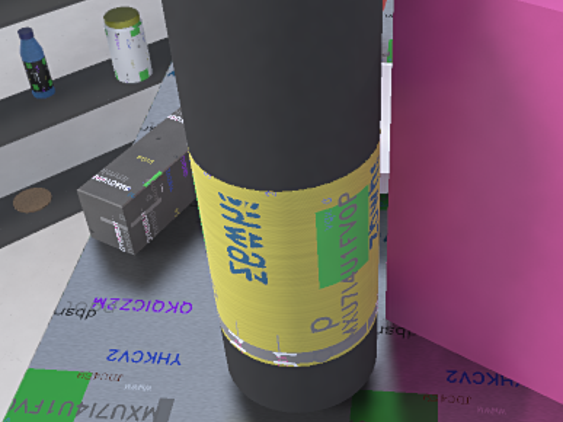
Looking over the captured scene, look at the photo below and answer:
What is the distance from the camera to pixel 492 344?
1.451ft

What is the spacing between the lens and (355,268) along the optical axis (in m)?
0.388

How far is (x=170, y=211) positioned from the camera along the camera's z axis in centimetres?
56.9

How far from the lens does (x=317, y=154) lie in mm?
334

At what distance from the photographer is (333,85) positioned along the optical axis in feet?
1.040

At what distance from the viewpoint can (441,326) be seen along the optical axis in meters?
0.461

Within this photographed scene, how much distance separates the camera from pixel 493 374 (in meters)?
0.452

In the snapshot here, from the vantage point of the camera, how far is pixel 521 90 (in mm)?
342
